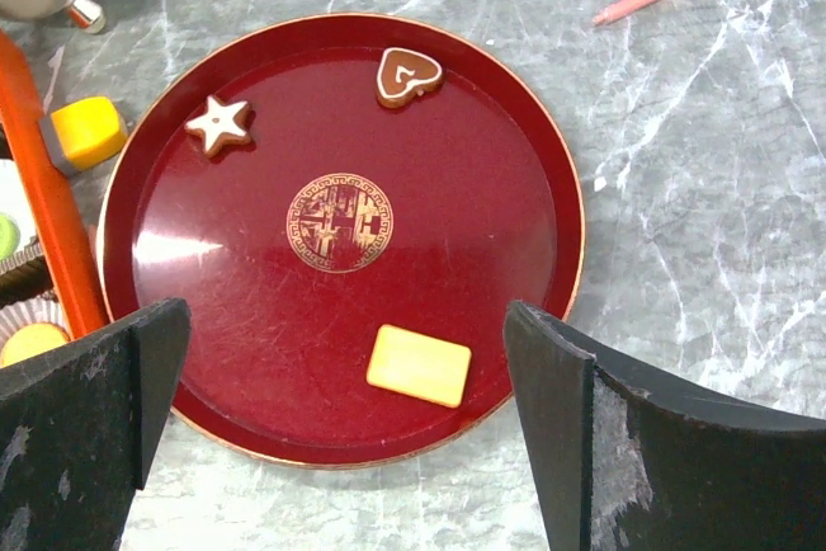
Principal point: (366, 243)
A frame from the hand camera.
> Vector, fingertips to the star, camera axes x right, y down, z forward, inches.
(-3.9, -3.9, 9.2)
> How far is the yellow rectangle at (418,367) from the closed-fingertip point along each camera axis (x right, y down, z forward)? Report x, y, z in inches, measured from the fingertips.
(1.4, 2.1, 6.7)
